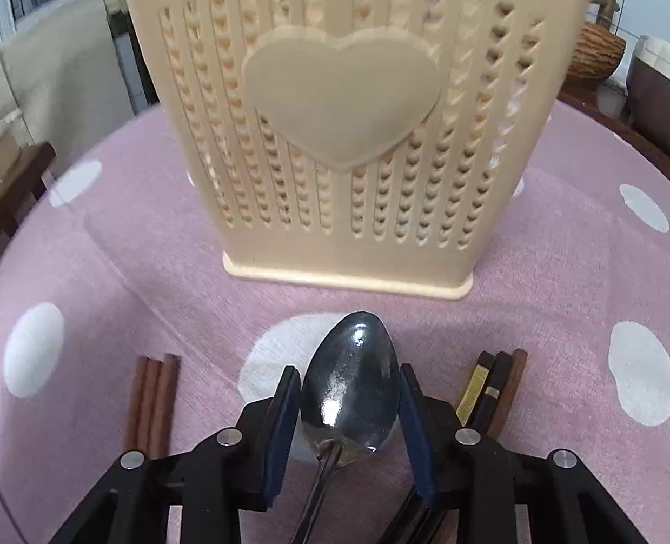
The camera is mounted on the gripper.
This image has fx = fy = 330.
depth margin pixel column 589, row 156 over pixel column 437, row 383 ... 129mm
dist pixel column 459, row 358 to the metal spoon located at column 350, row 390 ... 61mm
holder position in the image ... column 347, row 120
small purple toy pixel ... No small purple toy visible
